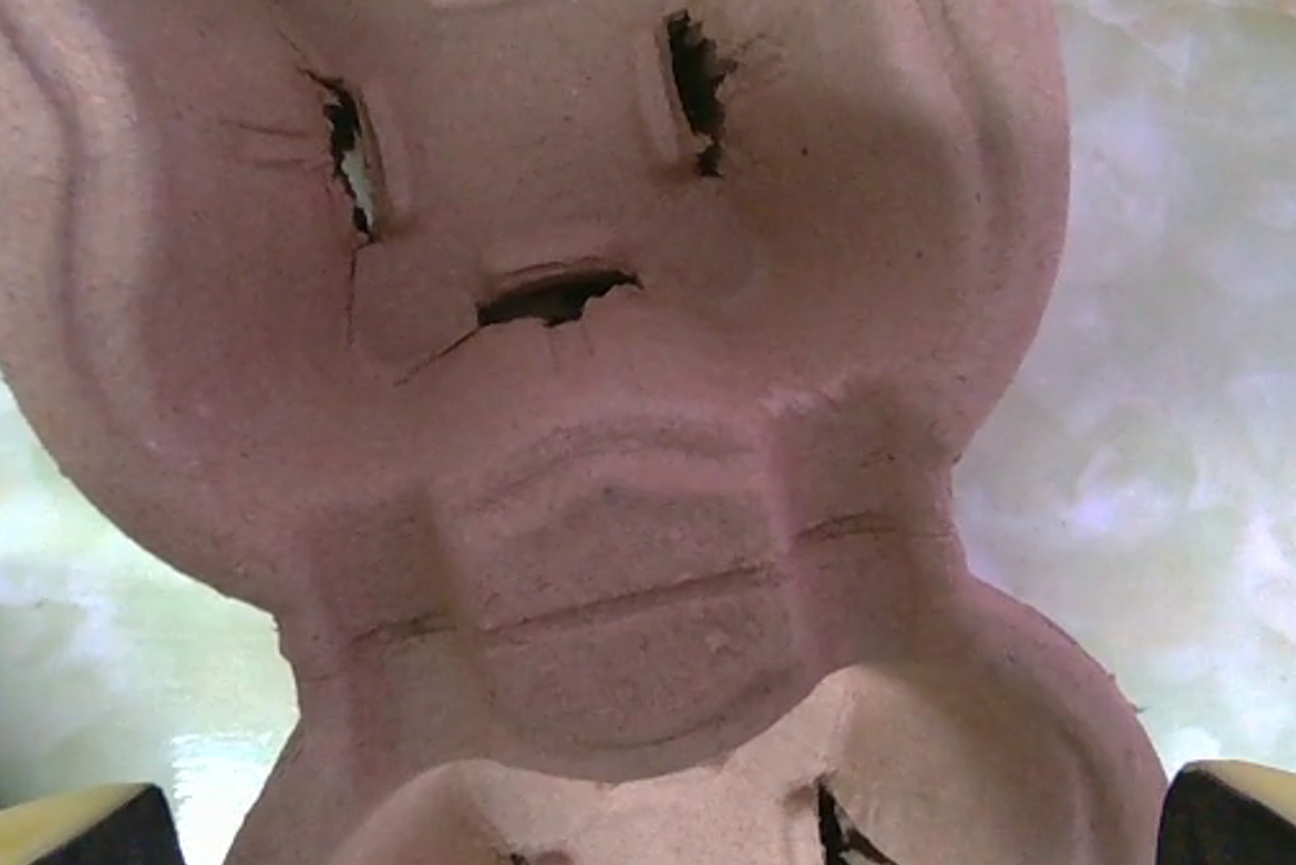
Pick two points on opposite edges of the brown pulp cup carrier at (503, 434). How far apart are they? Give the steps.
True size ≈ 8.2 cm
Edges: (88, 496), (1019, 358)
Size in the image = √((1019 - 88)² + (496 - 358)²) = 941 px
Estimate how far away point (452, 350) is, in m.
0.116
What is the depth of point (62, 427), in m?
0.079
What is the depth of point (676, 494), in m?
0.089
